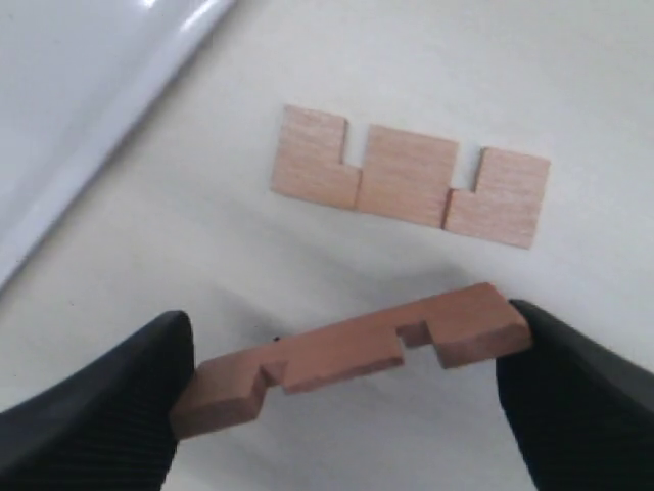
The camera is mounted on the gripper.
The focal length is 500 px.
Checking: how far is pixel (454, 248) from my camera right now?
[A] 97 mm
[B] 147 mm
B
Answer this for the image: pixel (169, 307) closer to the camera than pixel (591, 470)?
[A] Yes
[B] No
B
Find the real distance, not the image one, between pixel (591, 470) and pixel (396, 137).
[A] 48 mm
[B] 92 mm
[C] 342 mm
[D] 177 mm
B
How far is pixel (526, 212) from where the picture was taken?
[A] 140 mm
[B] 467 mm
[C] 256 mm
A
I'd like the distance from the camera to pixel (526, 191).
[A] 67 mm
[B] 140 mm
B
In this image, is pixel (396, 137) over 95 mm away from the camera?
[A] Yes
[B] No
A
